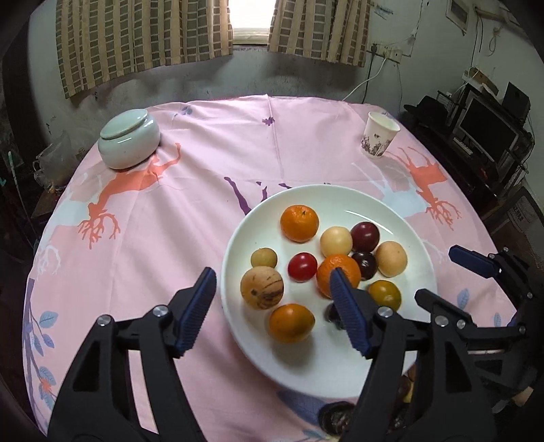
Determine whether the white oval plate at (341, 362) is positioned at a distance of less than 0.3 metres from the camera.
yes

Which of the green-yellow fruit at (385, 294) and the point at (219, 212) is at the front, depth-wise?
Going with the green-yellow fruit at (385, 294).

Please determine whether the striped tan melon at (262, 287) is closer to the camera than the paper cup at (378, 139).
yes

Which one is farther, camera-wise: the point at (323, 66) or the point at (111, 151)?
Probably the point at (323, 66).

